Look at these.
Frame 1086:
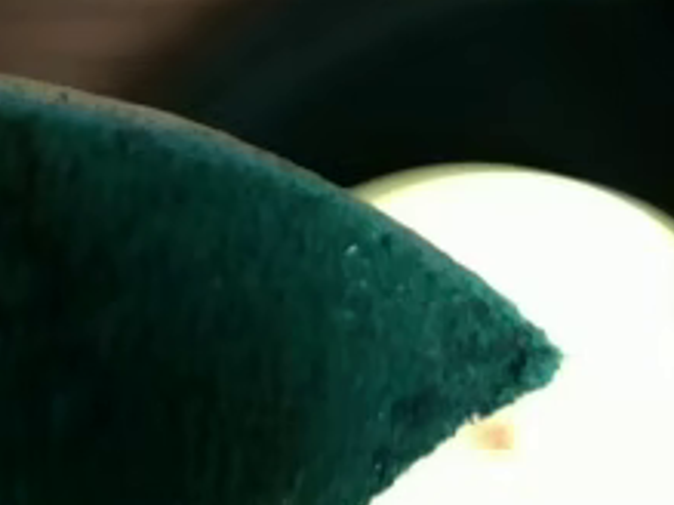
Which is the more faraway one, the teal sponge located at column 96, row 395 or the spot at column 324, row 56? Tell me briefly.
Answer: The more distant is the spot at column 324, row 56.
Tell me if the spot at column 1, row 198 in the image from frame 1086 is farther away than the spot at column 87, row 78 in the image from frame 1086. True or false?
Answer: False.
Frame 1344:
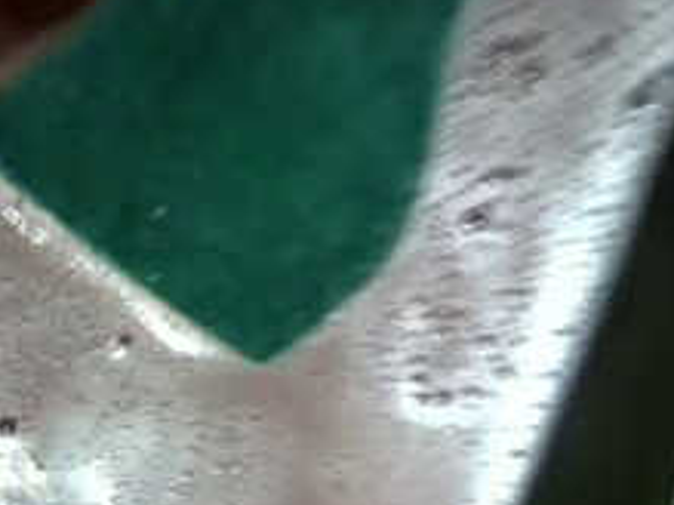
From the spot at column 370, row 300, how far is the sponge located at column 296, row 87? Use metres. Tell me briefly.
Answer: My estimate is 0.050 m.
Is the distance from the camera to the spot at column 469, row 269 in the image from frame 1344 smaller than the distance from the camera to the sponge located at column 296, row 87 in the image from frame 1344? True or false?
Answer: False.
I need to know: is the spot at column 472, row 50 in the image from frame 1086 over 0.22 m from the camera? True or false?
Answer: True.
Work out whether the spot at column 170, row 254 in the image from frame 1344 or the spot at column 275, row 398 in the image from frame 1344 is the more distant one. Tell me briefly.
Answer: The spot at column 275, row 398 in the image from frame 1344, it's more distant.
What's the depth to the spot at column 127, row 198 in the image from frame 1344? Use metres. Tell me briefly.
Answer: 0.150 m, roughly.
